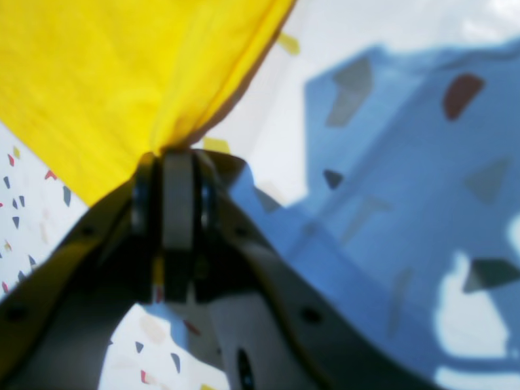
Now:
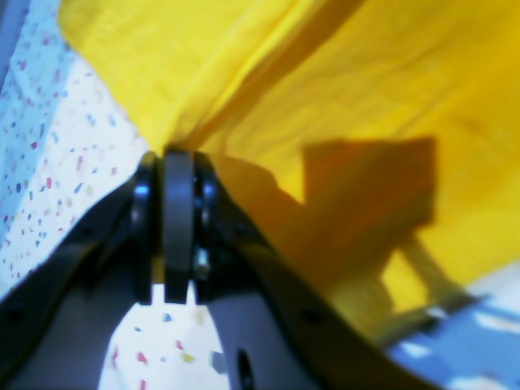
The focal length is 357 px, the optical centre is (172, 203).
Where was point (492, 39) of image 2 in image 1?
out of view
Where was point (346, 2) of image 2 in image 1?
out of view
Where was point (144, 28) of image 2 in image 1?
out of view
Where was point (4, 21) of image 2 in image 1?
out of view
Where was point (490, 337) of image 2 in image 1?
out of view
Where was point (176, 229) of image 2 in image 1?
moved
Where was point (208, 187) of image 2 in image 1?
on the gripper
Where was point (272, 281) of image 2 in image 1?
on the gripper
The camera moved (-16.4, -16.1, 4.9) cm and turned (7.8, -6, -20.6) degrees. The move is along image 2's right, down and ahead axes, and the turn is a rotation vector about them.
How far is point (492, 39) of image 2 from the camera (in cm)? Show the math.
Match in image 1: out of view, so can't triangulate
Depth by eye ≈ 12.2 cm
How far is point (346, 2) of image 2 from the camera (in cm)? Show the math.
Match in image 1: out of view, so can't triangulate
Depth by eye ≈ 15.1 cm
